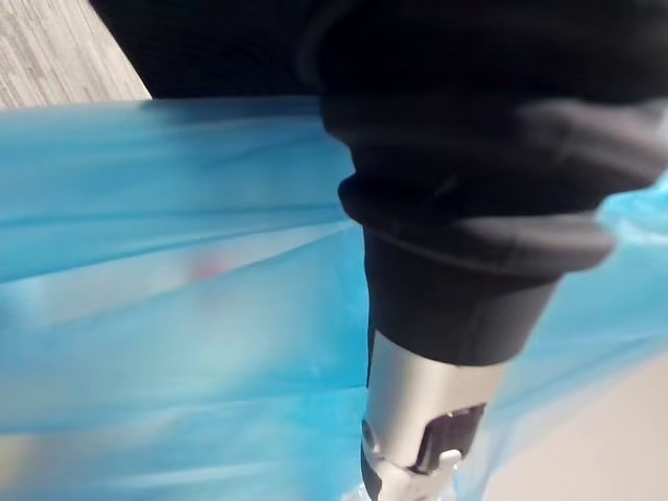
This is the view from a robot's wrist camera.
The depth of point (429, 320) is 4 inches.
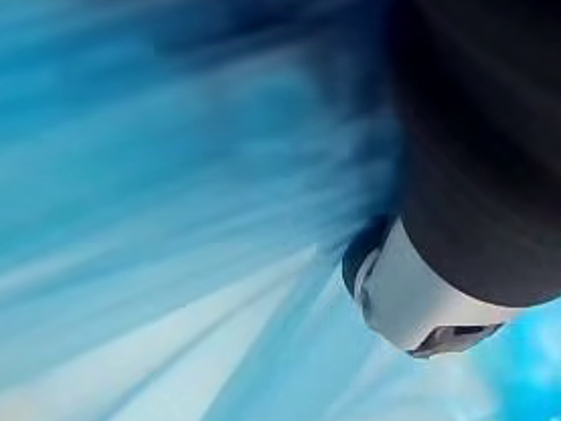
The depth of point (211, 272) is 5 inches.
